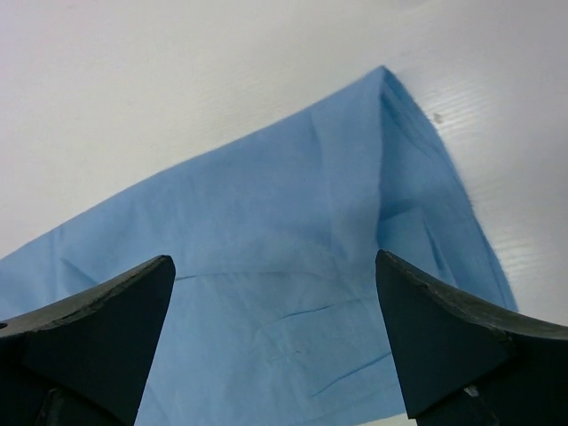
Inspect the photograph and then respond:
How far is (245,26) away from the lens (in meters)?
0.263

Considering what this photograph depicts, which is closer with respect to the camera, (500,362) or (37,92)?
(500,362)

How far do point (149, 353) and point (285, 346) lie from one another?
0.178 meters

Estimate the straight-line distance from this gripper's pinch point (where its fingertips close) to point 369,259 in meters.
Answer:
0.121

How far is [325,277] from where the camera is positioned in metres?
0.264

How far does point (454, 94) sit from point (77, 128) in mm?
319

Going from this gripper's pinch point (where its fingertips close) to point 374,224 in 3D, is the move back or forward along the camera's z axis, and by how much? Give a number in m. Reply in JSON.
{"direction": "forward", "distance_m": 0.098}

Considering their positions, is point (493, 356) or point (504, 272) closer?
point (493, 356)

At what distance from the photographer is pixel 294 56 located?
254 mm

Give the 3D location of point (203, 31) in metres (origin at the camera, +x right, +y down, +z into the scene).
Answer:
(-0.065, -0.145, 0.274)

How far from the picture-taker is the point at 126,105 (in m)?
0.304

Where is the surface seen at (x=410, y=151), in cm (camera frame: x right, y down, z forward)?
(8.4, -4.3, 23.6)

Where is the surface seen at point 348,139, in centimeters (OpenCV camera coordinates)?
(4.4, -5.3, 24.7)

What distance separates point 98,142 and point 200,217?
0.125 m

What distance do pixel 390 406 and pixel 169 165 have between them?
0.853 feet

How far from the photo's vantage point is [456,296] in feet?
0.305

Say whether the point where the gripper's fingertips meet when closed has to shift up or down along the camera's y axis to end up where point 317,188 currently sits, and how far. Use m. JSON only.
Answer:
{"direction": "up", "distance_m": 0.039}

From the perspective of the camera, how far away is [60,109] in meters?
0.328

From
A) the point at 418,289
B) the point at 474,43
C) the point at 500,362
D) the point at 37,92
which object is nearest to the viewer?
the point at 500,362

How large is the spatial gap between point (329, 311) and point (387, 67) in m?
0.180

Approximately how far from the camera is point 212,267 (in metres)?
0.292

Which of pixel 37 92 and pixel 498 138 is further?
pixel 37 92

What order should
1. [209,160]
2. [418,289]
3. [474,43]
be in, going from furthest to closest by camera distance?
[209,160]
[474,43]
[418,289]

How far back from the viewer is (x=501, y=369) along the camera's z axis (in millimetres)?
62

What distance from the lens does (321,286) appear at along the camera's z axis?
26.6 centimetres

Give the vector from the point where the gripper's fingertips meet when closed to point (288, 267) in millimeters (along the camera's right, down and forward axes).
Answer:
(8, 21, 122)

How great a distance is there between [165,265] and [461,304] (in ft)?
0.344
